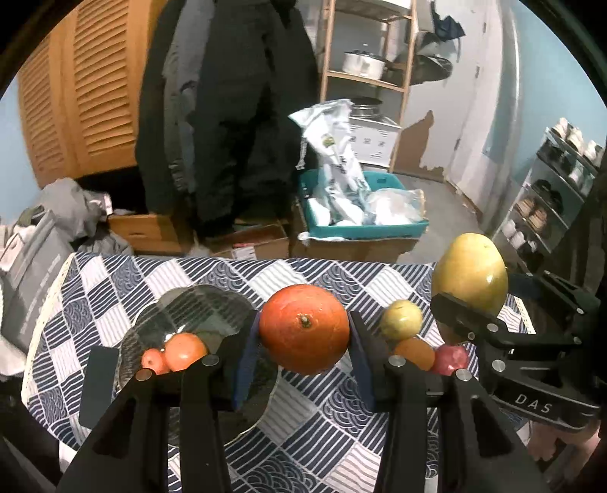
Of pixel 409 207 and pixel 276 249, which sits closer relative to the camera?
pixel 409 207

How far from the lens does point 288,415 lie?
0.790 ft

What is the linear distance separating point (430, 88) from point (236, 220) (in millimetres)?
1558

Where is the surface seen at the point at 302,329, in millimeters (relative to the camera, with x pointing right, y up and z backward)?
(0, -30, -93)

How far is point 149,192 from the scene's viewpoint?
54.0 centimetres

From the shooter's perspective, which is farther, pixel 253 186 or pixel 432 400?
pixel 253 186

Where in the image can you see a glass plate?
[197, 307]

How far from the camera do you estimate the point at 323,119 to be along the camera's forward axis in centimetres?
48.5

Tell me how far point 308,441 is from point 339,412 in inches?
2.38

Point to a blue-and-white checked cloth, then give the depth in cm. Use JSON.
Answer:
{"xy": [323, 429], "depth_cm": 23.1}

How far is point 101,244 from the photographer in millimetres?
628

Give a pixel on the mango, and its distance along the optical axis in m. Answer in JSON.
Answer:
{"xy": [470, 271], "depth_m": 0.117}

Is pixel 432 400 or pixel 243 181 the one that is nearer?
pixel 432 400

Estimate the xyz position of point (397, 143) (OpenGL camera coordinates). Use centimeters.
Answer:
(33.5, 39.4, -70.0)

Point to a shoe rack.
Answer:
(550, 190)

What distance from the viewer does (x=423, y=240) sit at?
1.11 metres

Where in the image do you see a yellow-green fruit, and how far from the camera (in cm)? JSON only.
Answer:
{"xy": [401, 319], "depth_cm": 31.3}

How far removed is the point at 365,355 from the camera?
80 mm

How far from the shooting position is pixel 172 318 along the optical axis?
1.099ft

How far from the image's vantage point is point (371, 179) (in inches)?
29.50

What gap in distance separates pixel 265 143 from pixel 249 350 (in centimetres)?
59.0

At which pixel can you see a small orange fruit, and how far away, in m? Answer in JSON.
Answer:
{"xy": [185, 351], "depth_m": 0.260}

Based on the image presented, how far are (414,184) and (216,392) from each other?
6.056 feet
